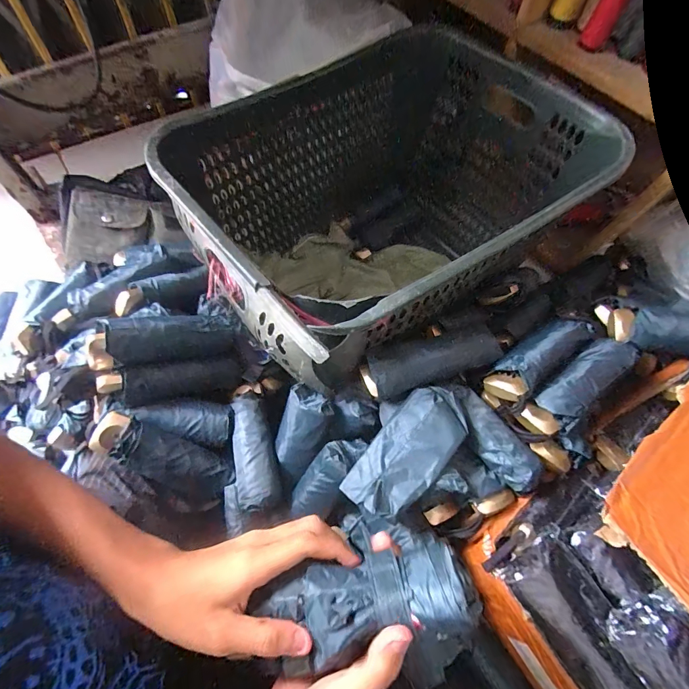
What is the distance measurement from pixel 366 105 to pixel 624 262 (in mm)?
535

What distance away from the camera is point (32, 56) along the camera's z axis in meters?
0.818

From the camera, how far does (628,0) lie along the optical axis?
1.608 ft

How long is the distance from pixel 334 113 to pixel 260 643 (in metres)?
0.701

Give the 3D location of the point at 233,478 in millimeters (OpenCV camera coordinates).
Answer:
(-149, 180, 497)

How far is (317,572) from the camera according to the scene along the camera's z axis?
25.1 centimetres

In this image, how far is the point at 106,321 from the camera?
44.1 cm

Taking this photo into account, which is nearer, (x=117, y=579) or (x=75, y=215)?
(x=117, y=579)

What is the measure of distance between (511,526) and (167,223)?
0.690 metres

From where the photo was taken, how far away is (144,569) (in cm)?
26.5

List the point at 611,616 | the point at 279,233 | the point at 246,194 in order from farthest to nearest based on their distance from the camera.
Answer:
the point at 279,233, the point at 246,194, the point at 611,616

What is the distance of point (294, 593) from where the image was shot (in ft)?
0.815

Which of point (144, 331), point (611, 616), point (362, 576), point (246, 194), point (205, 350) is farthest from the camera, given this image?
point (246, 194)

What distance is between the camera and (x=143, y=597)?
25.5 cm

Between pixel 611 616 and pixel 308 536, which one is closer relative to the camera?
pixel 308 536

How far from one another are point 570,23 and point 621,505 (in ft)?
2.375

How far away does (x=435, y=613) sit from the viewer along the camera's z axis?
0.220 metres

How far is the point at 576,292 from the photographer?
0.702 metres

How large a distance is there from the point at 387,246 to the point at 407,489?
55.9 cm

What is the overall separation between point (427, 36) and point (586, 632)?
2.565 ft

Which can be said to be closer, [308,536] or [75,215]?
[308,536]

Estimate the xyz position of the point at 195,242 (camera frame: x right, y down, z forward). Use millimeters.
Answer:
(-184, -127, 460)

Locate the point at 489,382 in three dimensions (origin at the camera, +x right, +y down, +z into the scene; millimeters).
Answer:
(172, 45, 440)
